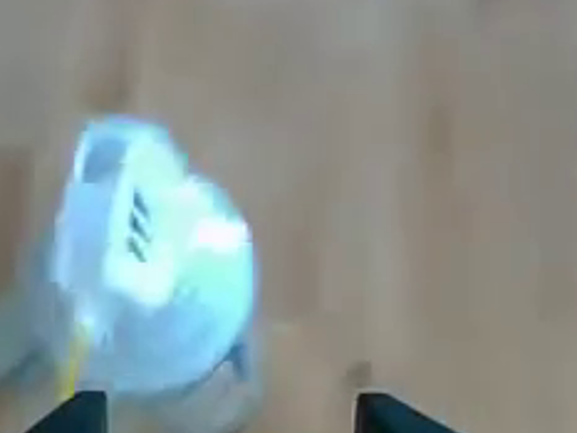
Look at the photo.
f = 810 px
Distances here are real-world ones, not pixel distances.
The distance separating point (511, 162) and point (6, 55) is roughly 27.6 centimetres.
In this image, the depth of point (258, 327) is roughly 38.4 centimetres.
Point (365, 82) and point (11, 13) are 20.4 centimetres apart.
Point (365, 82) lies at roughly 43.7 centimetres from the camera.
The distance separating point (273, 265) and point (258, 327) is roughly 3.2 centimetres.
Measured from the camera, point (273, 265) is 39.7 centimetres away.
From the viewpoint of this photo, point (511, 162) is 41.9 centimetres away.
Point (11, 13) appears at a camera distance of 45.6 centimetres.
